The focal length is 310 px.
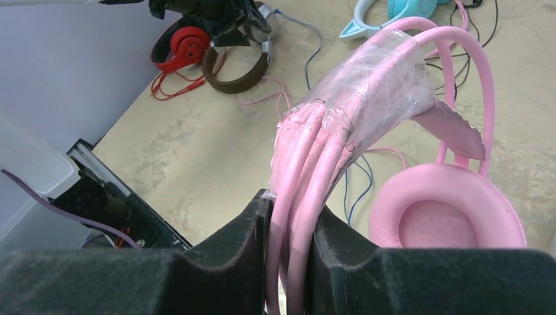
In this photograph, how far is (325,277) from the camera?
0.063 m

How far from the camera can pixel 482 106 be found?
0.448 m

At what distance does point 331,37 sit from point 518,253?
25.70 inches

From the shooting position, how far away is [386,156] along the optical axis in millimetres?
470

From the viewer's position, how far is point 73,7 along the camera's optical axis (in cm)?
65.9

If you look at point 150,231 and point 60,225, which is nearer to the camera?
point 150,231

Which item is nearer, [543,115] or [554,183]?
[554,183]

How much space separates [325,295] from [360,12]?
0.629 meters

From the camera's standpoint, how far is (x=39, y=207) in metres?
0.718

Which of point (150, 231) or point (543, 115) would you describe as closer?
point (543, 115)

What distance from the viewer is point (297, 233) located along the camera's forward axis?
9.6 cm

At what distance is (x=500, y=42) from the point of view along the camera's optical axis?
48.4 cm

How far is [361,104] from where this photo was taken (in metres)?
0.098

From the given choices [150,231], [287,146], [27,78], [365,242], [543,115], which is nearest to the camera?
[365,242]

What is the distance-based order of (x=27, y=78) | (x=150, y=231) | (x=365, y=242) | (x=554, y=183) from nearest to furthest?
(x=365, y=242) → (x=554, y=183) → (x=150, y=231) → (x=27, y=78)

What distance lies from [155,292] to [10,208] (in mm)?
919

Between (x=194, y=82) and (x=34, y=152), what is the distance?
358 millimetres

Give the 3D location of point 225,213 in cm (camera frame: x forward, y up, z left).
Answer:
(53.1, -9.5, 8.8)

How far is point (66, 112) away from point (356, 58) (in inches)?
31.73

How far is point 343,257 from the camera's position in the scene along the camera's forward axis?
0.227 ft

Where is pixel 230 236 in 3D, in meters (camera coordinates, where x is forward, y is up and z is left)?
(0.089, -0.022, 0.013)

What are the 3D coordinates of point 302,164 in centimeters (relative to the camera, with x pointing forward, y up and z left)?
(9.9, -0.2, -0.8)

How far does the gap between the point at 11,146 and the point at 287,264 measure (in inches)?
17.96
